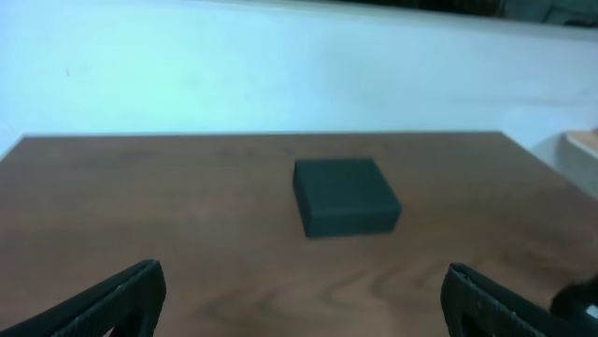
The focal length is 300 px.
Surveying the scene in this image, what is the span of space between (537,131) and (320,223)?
3.766ft

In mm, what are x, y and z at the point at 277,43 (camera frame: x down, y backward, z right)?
(-350, -845, -66)

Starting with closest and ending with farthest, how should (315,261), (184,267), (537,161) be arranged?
(184,267) < (315,261) < (537,161)

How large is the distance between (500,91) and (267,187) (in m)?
0.92

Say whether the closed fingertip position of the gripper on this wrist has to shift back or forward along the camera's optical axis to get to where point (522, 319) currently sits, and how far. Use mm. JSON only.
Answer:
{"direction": "back", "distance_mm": 34}

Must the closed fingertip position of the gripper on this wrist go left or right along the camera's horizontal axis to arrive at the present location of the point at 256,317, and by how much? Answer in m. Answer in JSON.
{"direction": "left", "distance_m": 0.074}

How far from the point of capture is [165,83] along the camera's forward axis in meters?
0.85

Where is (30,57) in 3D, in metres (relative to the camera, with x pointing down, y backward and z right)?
(-0.277, -0.747, -0.675)

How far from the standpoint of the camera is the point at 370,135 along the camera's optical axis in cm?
105.1

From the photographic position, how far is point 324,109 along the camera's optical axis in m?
0.99

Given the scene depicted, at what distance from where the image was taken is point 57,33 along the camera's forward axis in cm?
73.0

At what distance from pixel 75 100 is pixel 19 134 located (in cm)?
19.6

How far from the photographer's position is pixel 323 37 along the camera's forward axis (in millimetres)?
857

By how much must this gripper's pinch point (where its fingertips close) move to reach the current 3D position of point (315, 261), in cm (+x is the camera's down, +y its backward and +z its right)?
(15.1, -51.1, 2.8)

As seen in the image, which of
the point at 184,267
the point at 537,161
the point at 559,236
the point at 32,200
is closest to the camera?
the point at 184,267

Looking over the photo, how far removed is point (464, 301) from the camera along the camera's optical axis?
0.08m

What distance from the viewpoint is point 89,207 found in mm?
652

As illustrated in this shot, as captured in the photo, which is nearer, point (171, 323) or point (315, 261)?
point (171, 323)

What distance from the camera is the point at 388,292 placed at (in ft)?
1.87

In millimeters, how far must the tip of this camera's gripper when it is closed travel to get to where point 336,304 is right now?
493

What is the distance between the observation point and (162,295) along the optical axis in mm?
95

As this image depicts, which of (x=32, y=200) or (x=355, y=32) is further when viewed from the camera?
(x=355, y=32)

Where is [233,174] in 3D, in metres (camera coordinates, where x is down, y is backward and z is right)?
(0.014, -0.793, -0.179)

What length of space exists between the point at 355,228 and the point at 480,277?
59.0 centimetres

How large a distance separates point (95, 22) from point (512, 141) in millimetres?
1383

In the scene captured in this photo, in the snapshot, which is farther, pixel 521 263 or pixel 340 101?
pixel 340 101

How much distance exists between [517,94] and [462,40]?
354 millimetres
